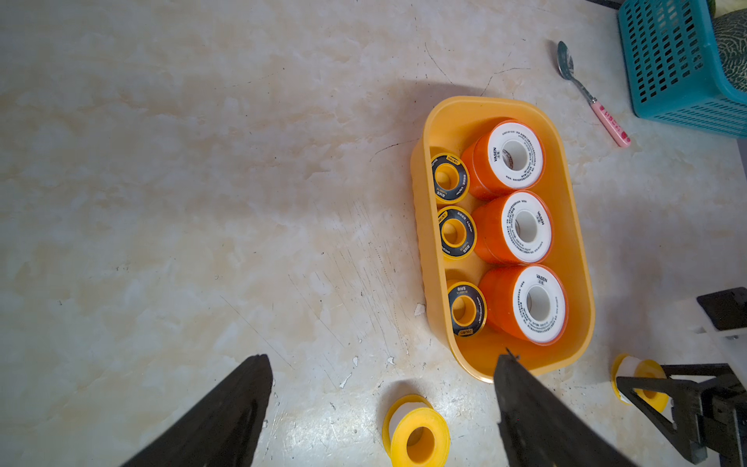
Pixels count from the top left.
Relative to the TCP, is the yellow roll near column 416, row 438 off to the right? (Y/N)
Y.

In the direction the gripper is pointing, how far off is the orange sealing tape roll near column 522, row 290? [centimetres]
Approx. 13.3 centimetres.

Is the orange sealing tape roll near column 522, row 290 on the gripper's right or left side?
Pretty sure it's right.

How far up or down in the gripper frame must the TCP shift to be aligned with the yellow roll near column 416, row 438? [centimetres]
Move the gripper 18.6 centimetres down.

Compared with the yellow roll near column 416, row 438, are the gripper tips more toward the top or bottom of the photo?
The gripper tips are nearer the top of the photo than the yellow roll near column 416, row 438.

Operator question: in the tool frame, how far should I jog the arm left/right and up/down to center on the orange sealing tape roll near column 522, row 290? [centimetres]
Shift 13.9 centimetres right and 7.6 centimetres down.

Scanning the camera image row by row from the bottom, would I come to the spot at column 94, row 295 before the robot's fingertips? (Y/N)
N.

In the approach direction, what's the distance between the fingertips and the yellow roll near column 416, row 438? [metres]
0.070 metres forward.

